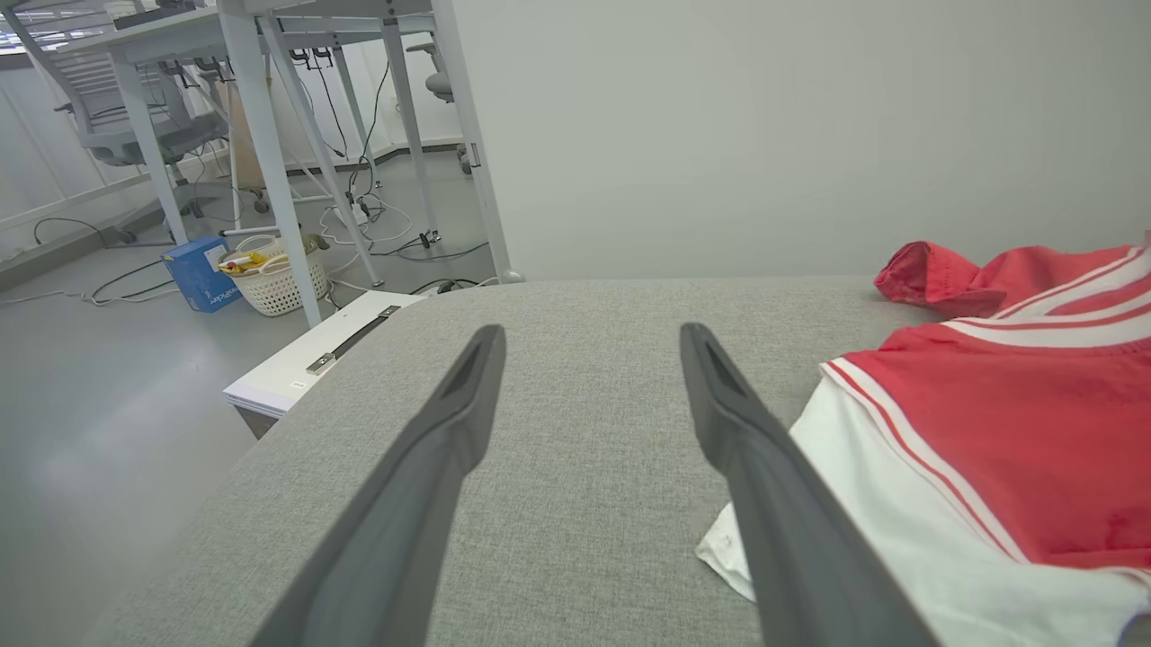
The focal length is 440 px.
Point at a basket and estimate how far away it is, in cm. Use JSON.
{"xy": [265, 284], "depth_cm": 119.6}
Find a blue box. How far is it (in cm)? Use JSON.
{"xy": [209, 288], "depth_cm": 131.9}
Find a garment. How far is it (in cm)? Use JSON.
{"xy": [973, 428], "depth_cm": 20.1}
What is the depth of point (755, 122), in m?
0.533
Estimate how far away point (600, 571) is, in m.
0.194
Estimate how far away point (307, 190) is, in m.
2.446
